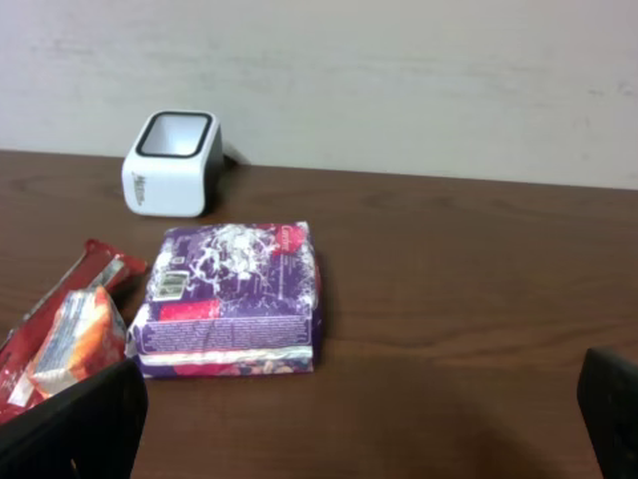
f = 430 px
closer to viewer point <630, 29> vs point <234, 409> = Point <234, 409>
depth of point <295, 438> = 262 millimeters
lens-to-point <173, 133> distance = 504 millimeters
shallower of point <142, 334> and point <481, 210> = Point <142, 334>
